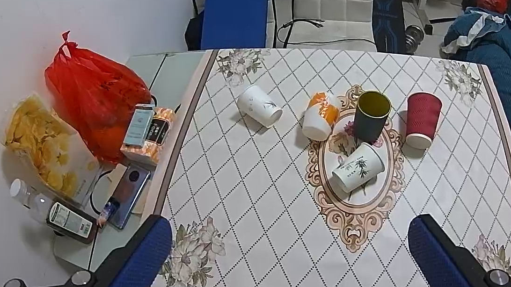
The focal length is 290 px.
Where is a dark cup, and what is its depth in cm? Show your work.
Location: (372, 117)
Edge pixels: (355, 113), (386, 120)
Span in the image = sqrt((386 - 355)^2 + (120 - 113)^2) = 32 px
Actual span ≈ 6.4 cm
Distance = focal length * actual span / span in the image = 290 * 6.4 / 32 = 58.0 cm
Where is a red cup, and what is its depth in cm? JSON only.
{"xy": [422, 125], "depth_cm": 58.0}
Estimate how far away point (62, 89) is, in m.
0.508
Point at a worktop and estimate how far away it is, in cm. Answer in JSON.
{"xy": [269, 235], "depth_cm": 53.6}
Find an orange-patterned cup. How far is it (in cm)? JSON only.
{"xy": [320, 116], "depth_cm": 60.3}
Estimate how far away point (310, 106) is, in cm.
62.4
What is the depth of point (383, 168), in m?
0.551
